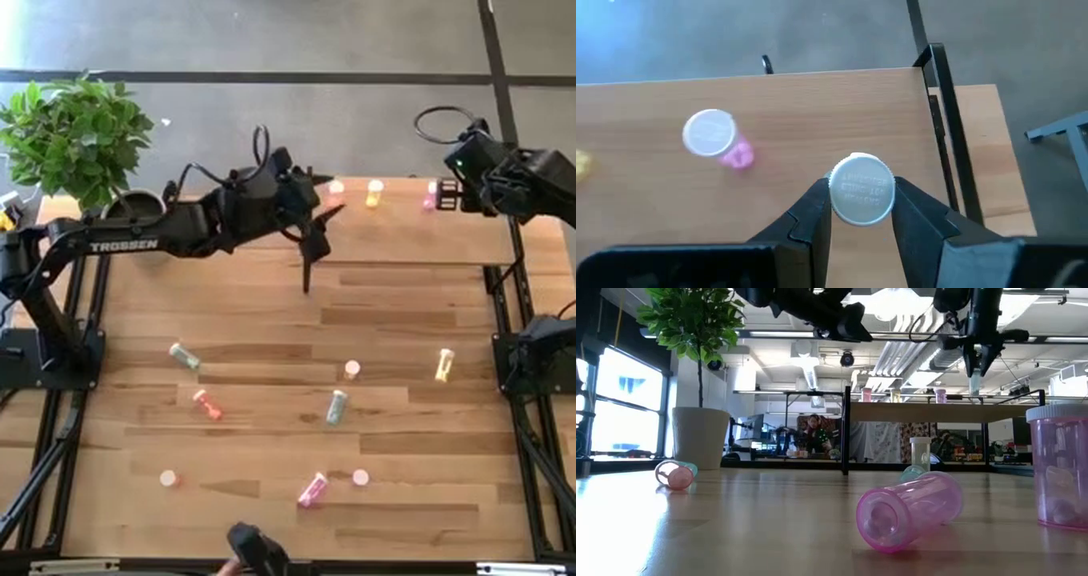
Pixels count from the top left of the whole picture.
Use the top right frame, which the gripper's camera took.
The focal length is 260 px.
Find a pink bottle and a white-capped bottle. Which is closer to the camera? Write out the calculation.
Pink bottle: at (719, 140), depth ≈ 13.7 cm
White-capped bottle: at (862, 189), depth ≈ 9.8 cm
Comparison: 9.8 < 13.7
Answer: white-capped bottle
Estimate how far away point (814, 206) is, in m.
0.08
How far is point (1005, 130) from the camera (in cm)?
38.7
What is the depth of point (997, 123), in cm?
38.9
